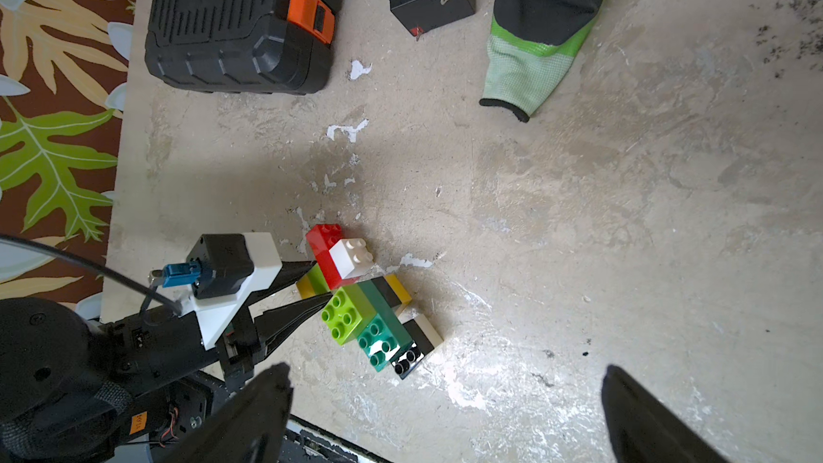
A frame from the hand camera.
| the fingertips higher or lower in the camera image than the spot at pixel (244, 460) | Higher. |
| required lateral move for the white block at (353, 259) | Left. |
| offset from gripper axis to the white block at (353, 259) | Left by 0.086 m, down by 0.101 m. |
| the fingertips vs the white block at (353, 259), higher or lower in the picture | Lower. |
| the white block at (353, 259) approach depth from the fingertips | 0.196 m. |
